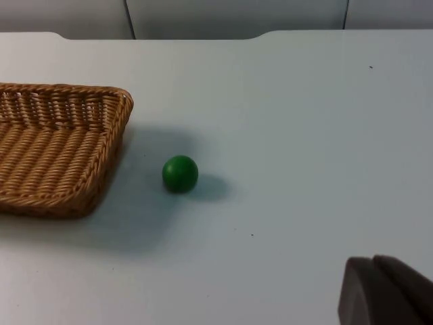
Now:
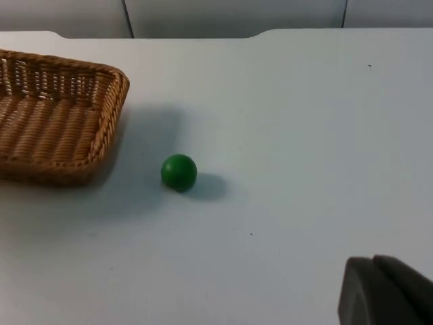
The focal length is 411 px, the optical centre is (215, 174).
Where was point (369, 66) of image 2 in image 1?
[370, 67]
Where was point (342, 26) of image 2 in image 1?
[344, 27]
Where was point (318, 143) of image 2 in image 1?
[320, 145]
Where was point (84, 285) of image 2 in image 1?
[86, 287]
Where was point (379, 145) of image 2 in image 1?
[380, 147]
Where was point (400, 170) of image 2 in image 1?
[401, 172]
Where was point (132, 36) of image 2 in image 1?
[134, 36]
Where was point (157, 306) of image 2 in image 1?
[158, 308]
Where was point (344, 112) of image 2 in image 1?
[345, 114]
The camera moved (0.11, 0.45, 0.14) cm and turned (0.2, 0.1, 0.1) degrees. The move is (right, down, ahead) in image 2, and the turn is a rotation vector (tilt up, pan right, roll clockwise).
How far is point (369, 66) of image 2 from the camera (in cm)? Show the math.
Same point in image 1: (370, 67)
Lens distortion: small
Without the rotation = (370, 67) rotated by (-0.2, -0.1, -0.1) degrees = (369, 68)
Shift in y = 68 - 66 = 2 px, too small to triangulate
Estimated depth ≈ 66.2 cm
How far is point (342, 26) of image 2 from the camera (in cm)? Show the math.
Same point in image 1: (344, 27)
Lens distortion: small
Without the rotation = (344, 27) rotated by (-0.2, -0.1, -0.1) degrees = (343, 28)
Shift in y = 28 - 26 = 2 px, too small to triangulate
Estimated depth ≈ 77.0 cm
